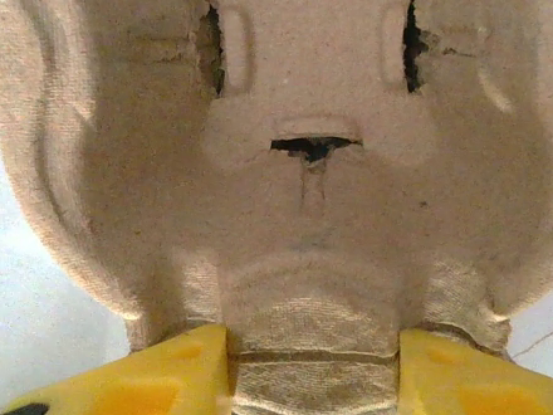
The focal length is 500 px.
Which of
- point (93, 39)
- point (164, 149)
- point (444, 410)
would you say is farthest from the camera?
point (164, 149)

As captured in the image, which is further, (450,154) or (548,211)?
(450,154)

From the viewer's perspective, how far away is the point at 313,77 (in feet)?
0.385

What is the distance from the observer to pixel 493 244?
9.1 cm

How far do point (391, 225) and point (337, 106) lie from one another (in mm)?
35

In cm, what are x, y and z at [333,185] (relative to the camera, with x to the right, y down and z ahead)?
(1.3, -0.5, 10.8)

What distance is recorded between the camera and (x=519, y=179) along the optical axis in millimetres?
89

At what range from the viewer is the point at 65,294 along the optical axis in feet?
0.610

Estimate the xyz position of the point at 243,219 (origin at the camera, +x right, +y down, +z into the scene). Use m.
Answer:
(-0.007, 0.002, 0.104)

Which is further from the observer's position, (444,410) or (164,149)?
(164,149)

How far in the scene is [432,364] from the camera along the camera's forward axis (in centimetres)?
7.6

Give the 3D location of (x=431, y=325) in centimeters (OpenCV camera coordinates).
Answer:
(3.0, 2.3, 9.5)

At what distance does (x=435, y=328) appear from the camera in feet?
0.311

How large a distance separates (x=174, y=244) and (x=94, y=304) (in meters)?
0.101

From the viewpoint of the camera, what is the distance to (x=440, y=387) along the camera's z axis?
69 mm

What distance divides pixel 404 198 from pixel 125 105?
0.060m

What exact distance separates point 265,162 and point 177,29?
3.6cm

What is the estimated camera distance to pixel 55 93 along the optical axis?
8.5cm

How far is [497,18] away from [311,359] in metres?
0.073

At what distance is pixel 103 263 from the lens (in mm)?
92

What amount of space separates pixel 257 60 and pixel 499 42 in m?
0.055

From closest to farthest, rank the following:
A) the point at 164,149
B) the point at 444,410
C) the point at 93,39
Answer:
the point at 444,410, the point at 93,39, the point at 164,149
